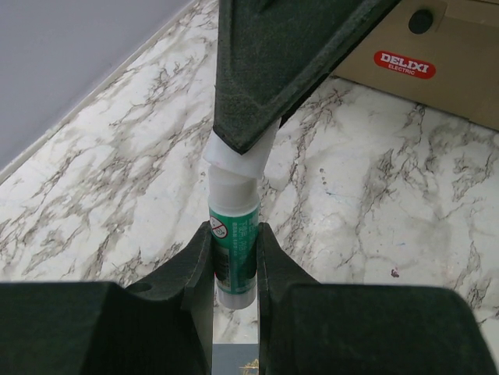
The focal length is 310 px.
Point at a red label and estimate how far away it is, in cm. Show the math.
Pixel: (388, 60)
Edges: (374, 57), (435, 73)
Apparent span = sqrt((435 - 374)^2 + (73 - 57)^2) = 63 px
Physical span: about 7.8 cm
Distance from the camera = focal length * physical span / apparent span = 310 * 7.8 / 63 = 38.4 cm
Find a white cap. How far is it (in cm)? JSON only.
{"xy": [248, 164], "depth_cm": 9.4}
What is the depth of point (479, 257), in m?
0.335
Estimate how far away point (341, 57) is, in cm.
8.4
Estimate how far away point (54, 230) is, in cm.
43.2
